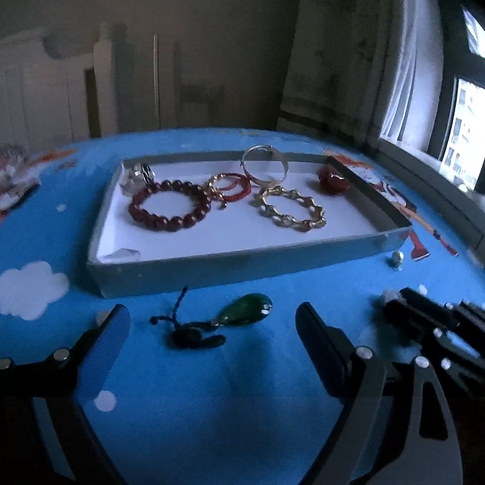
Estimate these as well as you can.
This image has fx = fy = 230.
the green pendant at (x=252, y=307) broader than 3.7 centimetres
no
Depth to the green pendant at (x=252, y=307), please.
About 0.136 metres from the camera.
